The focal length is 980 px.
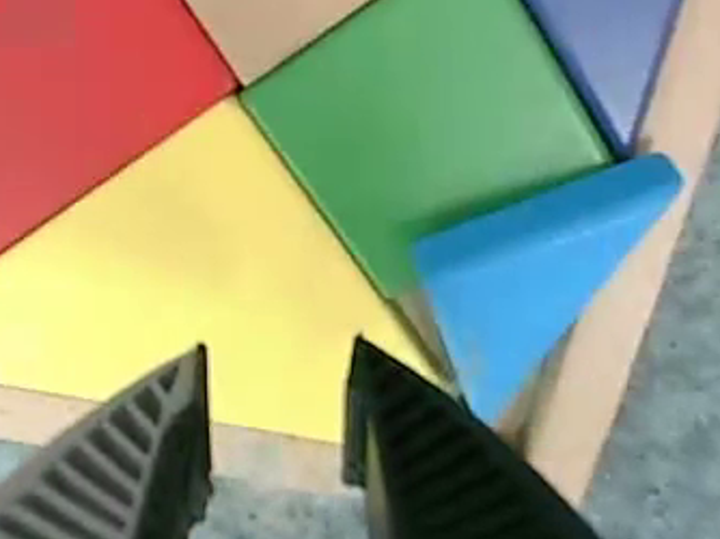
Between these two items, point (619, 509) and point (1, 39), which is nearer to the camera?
point (1, 39)

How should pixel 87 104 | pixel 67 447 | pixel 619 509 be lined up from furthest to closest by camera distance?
pixel 619 509, pixel 87 104, pixel 67 447

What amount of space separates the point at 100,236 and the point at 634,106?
2.85 inches

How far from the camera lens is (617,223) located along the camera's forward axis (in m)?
0.123

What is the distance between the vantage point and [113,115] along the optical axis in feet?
0.412

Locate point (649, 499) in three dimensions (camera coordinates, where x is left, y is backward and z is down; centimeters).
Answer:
(-4.4, -15.6, 3.5)

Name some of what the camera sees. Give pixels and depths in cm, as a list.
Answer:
- light blue triangle [533,266]: 12.6 cm

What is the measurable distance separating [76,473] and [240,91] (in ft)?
0.171

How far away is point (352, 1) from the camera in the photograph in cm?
11.6

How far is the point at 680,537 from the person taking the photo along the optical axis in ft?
0.526

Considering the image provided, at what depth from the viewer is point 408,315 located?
0.139 meters

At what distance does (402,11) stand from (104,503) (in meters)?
0.065

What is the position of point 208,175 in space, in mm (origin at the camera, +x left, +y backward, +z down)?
(20, -129, -12)

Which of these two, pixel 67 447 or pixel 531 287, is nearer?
pixel 67 447

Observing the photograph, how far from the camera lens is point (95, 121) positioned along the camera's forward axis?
0.413ft

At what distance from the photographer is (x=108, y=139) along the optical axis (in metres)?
0.127

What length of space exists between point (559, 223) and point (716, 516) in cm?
6.4

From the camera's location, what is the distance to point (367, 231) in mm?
130
